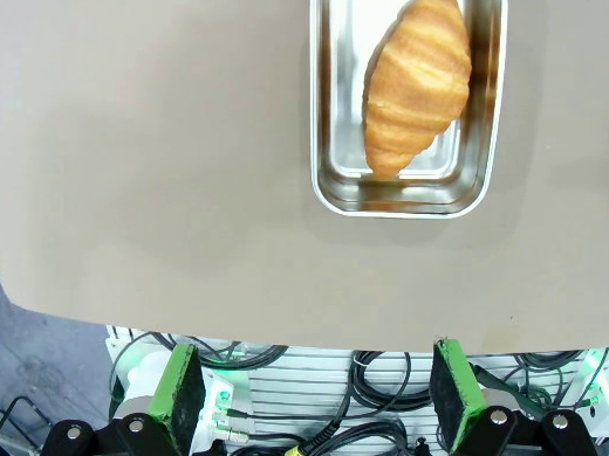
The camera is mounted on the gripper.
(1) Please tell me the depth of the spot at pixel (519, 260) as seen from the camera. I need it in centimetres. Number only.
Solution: 37.1
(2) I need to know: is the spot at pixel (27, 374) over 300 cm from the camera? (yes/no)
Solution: no
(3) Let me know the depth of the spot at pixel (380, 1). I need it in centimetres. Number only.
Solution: 28.0
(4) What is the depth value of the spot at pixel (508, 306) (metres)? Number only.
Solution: 0.397
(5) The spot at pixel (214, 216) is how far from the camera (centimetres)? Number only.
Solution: 37.2
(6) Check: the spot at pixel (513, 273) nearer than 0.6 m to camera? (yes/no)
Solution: yes
